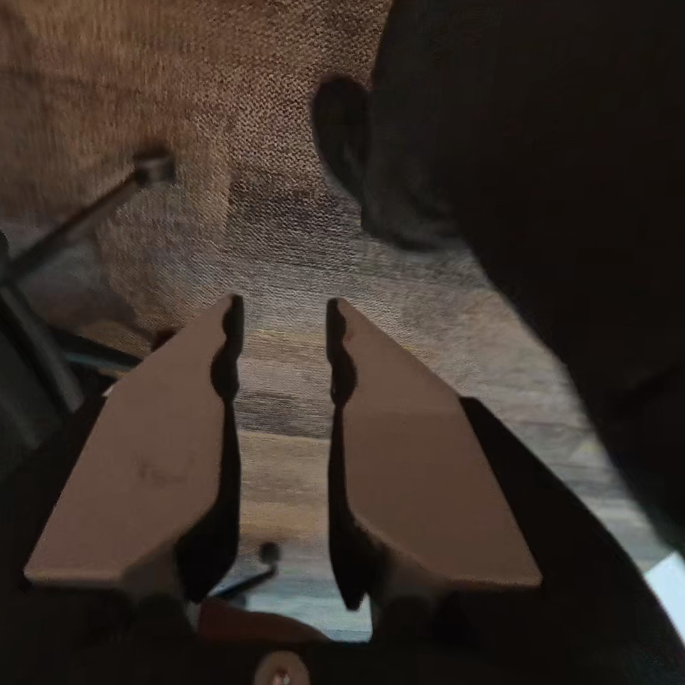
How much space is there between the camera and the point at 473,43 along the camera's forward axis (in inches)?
8.21

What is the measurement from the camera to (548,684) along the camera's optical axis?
0.06 metres

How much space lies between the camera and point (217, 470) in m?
0.08

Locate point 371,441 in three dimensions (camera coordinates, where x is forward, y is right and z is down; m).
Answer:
(0.086, 0.004, 0.018)

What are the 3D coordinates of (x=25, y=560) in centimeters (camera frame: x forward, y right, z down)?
(6.0, -4.4, 3.0)

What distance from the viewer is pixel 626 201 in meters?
0.13

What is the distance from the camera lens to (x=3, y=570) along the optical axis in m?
0.06

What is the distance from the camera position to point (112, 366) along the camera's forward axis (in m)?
0.85

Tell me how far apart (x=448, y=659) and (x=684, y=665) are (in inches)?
1.12

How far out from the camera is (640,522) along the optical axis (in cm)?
170.2

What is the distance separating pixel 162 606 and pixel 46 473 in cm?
3.2

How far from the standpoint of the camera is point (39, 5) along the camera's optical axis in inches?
23.89

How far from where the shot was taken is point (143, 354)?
1010mm

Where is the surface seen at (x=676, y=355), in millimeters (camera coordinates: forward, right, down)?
(117, 73, 3)
